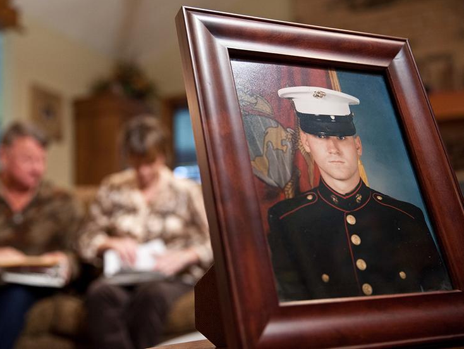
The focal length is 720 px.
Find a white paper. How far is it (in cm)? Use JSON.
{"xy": [141, 258], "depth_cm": 257.6}
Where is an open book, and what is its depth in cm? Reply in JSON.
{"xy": [32, 272], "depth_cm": 248.2}
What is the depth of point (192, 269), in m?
2.60
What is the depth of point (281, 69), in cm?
137.5
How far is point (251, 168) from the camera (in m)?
1.30
